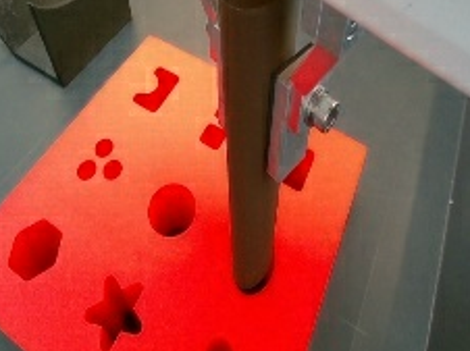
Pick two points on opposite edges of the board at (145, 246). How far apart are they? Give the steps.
Real span ≈ 22.6 cm
Edges: (22, 183), (311, 331)
Span in pixels = √((311 − 22)² + (331 − 183)²) = 325 px
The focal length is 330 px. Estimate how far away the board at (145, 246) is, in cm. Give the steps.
Depth = focal length × real span / span in pixels = 330 × 22.6 / 325 = 22.9 cm
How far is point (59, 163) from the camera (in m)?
0.256
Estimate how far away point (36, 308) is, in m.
0.206
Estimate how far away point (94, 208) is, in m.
0.240
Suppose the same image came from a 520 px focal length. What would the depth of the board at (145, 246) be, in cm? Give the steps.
Depth = focal length × real span / span in pixels = 520 × 22.6 / 325 = 36.2 cm
